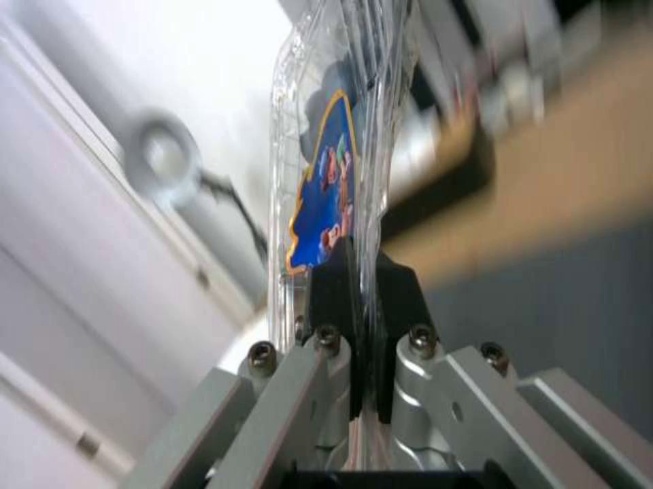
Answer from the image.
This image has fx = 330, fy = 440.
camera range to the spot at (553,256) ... 0.333 meters
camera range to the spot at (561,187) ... 0.379 meters
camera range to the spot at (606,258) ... 0.292 meters
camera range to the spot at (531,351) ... 0.293 meters
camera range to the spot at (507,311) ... 0.335 meters
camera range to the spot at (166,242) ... 0.957 meters
